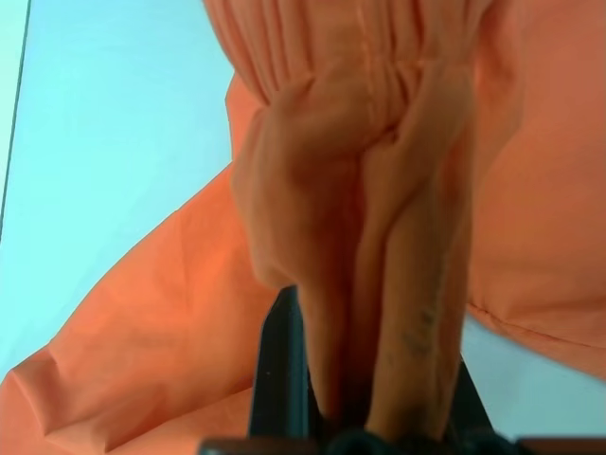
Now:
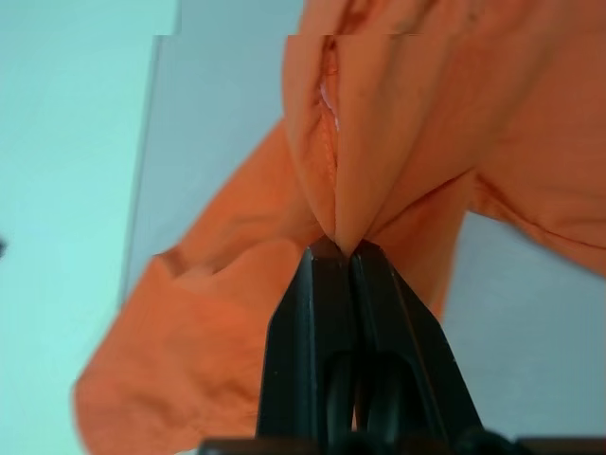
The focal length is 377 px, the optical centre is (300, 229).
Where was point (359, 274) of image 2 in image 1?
on the gripper
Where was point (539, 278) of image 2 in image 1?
[481, 366]
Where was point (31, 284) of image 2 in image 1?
out of view
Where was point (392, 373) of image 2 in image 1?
on the gripper
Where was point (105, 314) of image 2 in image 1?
out of view
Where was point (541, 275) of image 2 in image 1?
[483, 362]
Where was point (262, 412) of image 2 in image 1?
on the gripper
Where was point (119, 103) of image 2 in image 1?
out of view
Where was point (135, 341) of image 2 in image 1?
out of view
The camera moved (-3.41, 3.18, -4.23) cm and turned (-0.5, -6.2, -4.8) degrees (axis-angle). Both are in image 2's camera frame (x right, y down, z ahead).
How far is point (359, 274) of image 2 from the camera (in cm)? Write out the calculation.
Same point in image 1: it moves with the camera, so can't triangulate
Estimated depth ≈ 7.5 cm
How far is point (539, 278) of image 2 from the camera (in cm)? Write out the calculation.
Same point in image 1: (481, 366)
Lens distortion: small
Without the rotation = (481, 366) rotated by (0.5, 6.2, 4.8) degrees = (520, 387)
Disparity in y = 387 - 278 = 109 px
Pixels from centre = 387 - 229 = 158 px
Depth = (focal length × move down - pixels from centre × move ahead) / disparity = (377 × 3.18 - 158 × (-4.23)) / 109 = (1198.86 - (-668.34)) / 109 = 1867.2 / 109 = 17.1 cm
